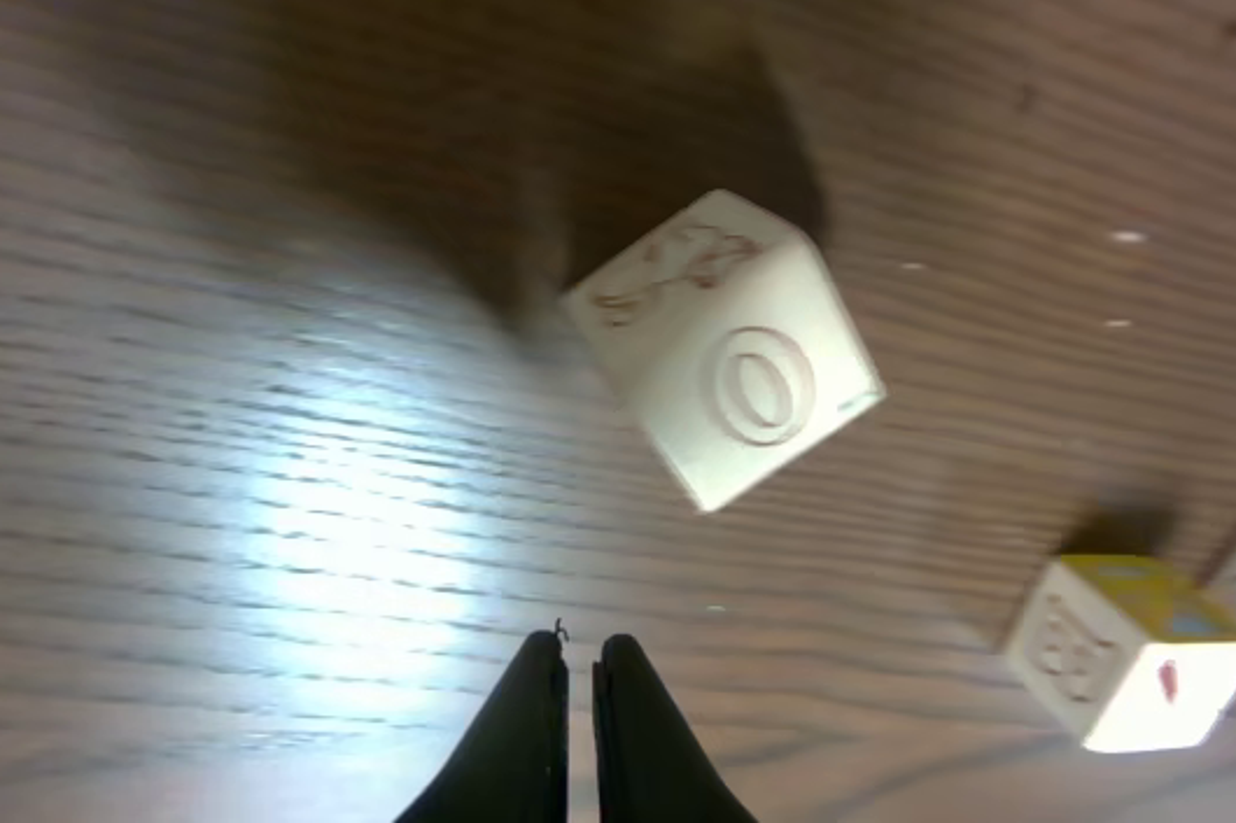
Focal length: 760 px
(1) Teleop here, how wide is the whitish block @ 707,313 so I can set the jaws?
Solution: about 2.9 cm
(2) What's the depth of the whitish block @ 707,313 in this frame?
Solution: about 9.3 cm
